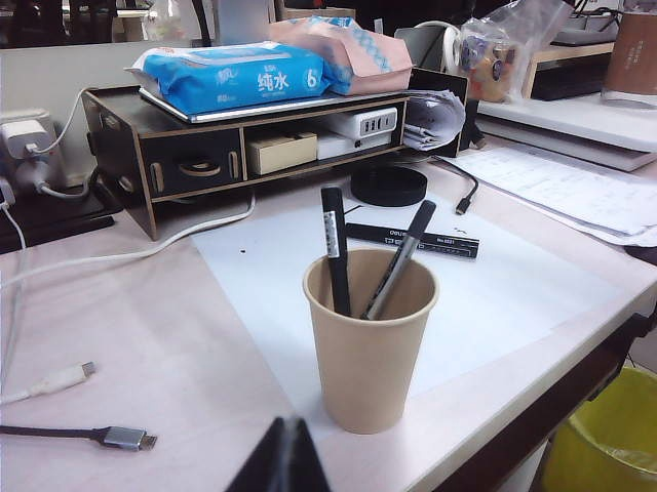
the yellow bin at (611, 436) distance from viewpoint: 915 millimetres
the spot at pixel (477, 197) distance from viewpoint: 597 millimetres
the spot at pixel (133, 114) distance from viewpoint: 484 millimetres
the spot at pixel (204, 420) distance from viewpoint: 286 millimetres
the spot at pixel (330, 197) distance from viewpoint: 267 millimetres
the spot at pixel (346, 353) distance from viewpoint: 240 millimetres
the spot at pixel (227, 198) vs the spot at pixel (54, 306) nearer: the spot at pixel (54, 306)
